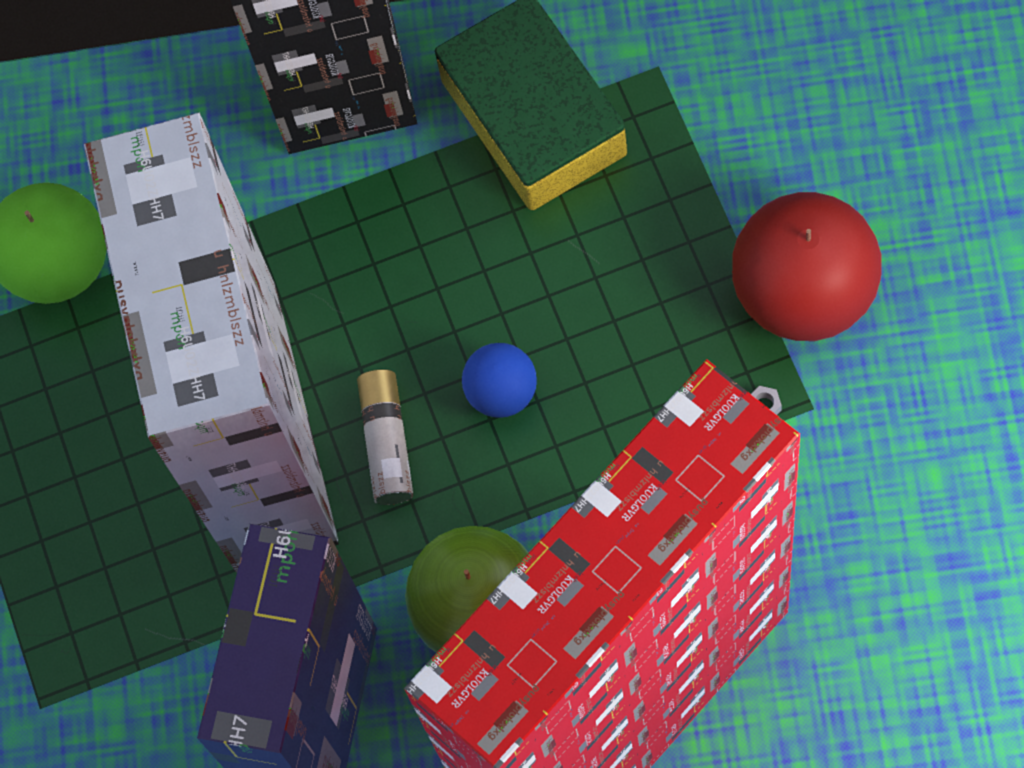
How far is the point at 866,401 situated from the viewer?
1371mm

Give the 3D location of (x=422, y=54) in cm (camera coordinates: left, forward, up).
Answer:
(5.1, 146.5, 18.8)

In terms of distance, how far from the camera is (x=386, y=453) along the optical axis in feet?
4.461

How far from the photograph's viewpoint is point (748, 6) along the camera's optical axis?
145.9 cm

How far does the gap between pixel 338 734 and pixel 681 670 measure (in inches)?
7.51

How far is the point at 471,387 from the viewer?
4.453 ft

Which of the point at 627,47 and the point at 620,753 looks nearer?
the point at 620,753

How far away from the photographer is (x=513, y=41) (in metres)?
1.420

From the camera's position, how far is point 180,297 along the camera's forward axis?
1.184m

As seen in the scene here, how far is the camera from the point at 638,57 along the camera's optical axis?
145.3 centimetres

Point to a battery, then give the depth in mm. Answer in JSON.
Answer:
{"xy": [385, 437], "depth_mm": 1363}

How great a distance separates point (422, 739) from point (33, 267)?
12.93 inches

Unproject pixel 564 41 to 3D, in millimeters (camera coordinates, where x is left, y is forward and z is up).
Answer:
(-29, 1417, 189)

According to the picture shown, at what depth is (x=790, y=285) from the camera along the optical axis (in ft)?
4.349

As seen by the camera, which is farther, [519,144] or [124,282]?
[519,144]

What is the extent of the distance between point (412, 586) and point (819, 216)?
0.284 meters

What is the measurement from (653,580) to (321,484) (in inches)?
13.48

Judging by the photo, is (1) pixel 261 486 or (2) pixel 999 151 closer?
(1) pixel 261 486
